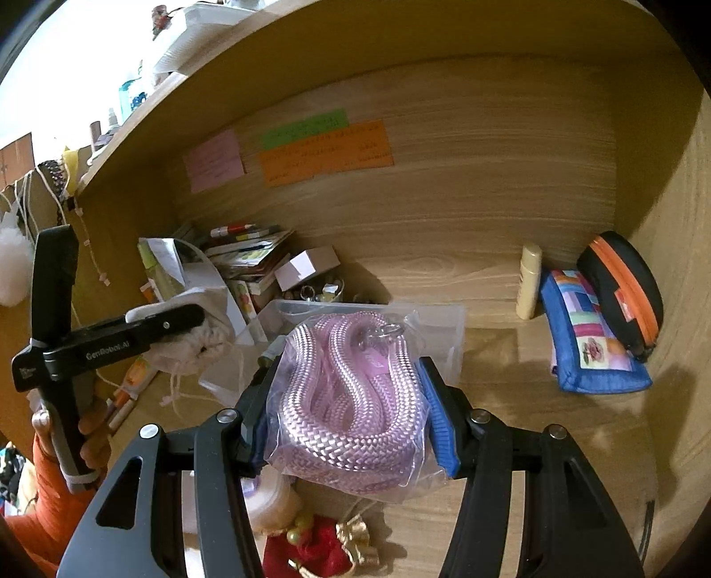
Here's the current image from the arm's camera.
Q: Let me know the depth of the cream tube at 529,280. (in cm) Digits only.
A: 29.1
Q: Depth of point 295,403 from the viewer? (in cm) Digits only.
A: 8.9
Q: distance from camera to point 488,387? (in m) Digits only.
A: 0.262
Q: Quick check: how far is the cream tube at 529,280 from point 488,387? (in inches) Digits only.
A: 5.6
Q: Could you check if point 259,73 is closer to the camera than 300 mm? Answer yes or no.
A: yes
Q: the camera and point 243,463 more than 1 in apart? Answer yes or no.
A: yes
